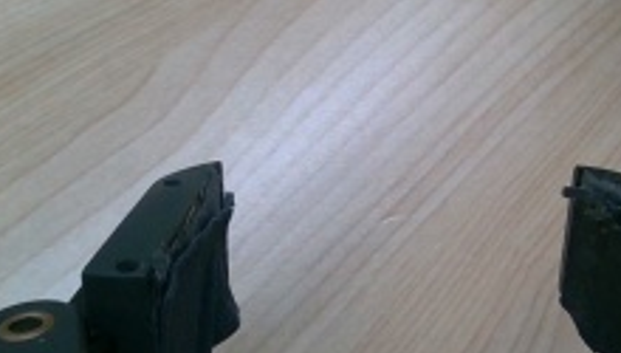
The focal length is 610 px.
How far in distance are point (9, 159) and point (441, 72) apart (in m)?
0.116

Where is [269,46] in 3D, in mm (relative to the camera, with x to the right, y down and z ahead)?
(-11, -36, 173)

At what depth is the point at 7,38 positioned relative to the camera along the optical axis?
6.45 inches

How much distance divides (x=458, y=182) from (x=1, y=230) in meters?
0.114

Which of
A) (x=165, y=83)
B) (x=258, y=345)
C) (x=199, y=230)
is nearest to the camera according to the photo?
(x=199, y=230)

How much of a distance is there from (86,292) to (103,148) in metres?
0.089

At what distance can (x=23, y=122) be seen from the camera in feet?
0.509

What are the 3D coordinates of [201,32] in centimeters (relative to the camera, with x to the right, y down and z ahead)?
(-3.0, -3.9, 17.2)

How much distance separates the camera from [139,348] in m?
0.073

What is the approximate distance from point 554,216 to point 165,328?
12.2 cm

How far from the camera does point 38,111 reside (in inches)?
6.17

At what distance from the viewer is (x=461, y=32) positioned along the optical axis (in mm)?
183

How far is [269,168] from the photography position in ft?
0.521

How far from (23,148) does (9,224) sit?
20mm

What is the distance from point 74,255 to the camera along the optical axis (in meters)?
0.144

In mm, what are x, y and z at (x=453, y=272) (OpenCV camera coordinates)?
(36, 24, 154)

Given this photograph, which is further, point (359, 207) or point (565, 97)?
point (565, 97)

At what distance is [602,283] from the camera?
0.286ft

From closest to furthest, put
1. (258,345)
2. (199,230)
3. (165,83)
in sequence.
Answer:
1. (199,230)
2. (258,345)
3. (165,83)

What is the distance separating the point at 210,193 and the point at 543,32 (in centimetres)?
13.4

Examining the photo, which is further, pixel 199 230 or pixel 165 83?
pixel 165 83

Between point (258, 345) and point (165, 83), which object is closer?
point (258, 345)

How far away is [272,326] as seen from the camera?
0.470ft
